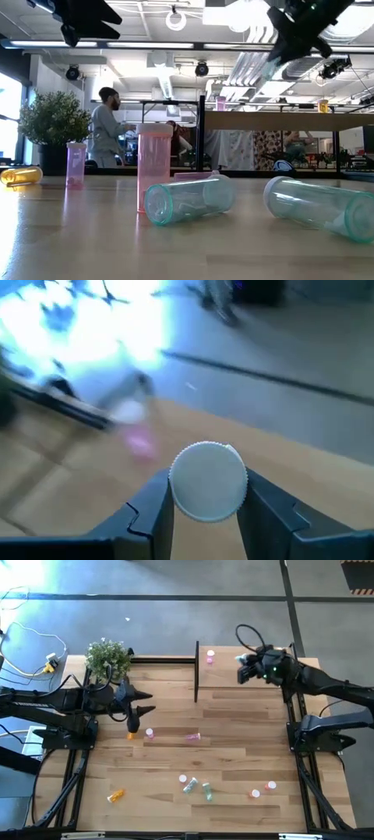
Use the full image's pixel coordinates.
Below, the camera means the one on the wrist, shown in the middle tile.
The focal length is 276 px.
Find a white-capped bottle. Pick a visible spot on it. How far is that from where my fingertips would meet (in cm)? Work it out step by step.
Where the fingertips would meet: at (207, 478), depth ≈ 10.9 cm
White-capped bottle: at (208, 480), depth ≈ 9.1 cm
Forward = object depth - fingertip depth = 9.1 - 10.9 = -1.8 cm
Right of the fingertips ≈ -0.2 cm
Down from the fingertips ≈ -0.2 cm
Straight-line distance = √(forward² + right² + down²) = √((-1.8)² + (-0.2)² + (-0.2)²) = 1.8 cm
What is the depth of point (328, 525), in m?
0.06
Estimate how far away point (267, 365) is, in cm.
199.8
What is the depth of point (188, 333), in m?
2.44
